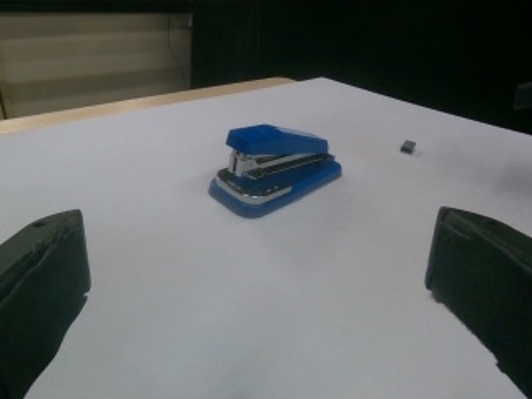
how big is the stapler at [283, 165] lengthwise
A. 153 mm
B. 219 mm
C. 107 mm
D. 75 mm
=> C
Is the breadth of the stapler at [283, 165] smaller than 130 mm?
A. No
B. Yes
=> B
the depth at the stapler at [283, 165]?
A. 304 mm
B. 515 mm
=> A
